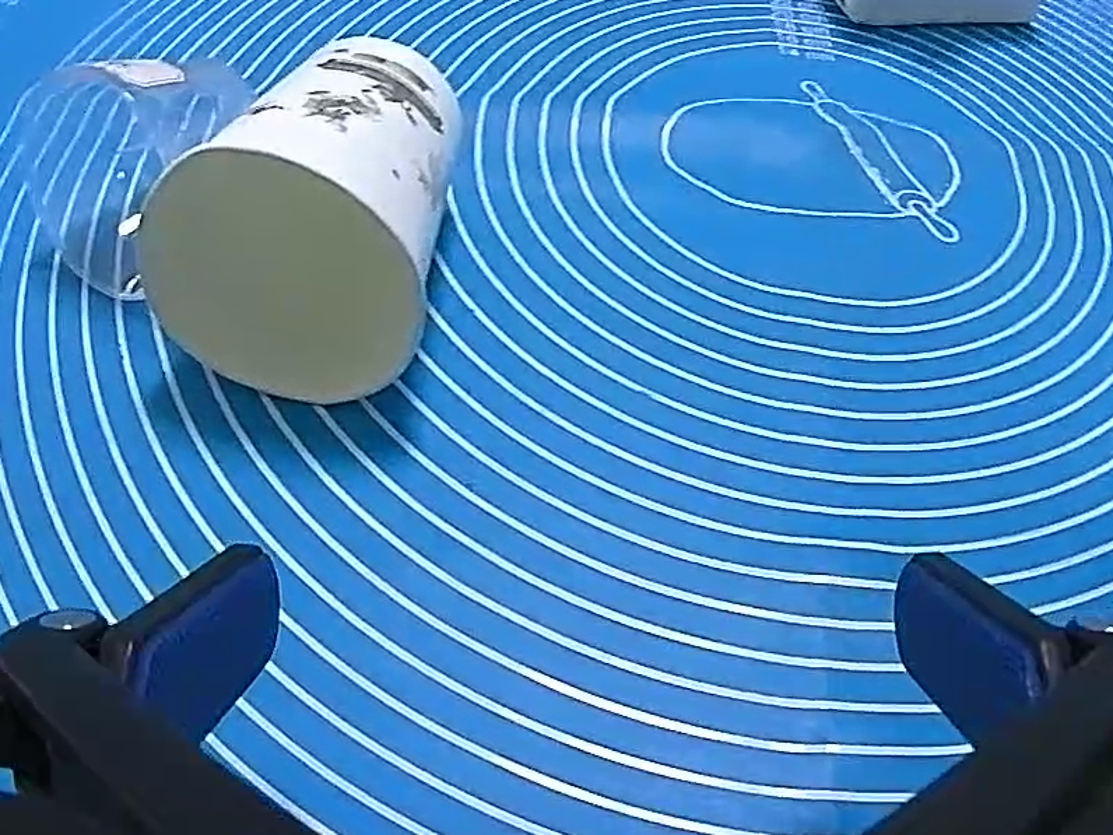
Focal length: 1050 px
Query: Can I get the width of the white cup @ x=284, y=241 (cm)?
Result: 6.2 cm, roughly.
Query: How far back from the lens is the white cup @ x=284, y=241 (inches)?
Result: 8.3 in.
